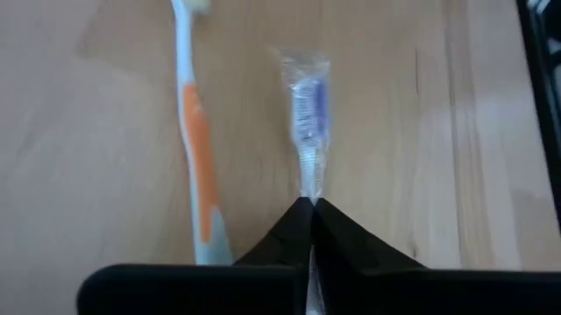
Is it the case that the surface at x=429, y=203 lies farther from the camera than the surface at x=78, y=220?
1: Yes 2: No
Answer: 1
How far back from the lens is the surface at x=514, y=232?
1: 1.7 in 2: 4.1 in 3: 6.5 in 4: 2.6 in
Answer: 3
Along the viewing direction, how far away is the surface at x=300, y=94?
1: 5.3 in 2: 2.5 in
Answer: 1
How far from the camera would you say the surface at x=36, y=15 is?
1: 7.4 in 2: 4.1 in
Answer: 2
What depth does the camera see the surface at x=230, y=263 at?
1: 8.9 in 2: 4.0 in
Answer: 2
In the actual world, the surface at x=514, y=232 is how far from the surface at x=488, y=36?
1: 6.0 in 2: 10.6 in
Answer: 1
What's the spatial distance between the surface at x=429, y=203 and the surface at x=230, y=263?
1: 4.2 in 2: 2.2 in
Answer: 1
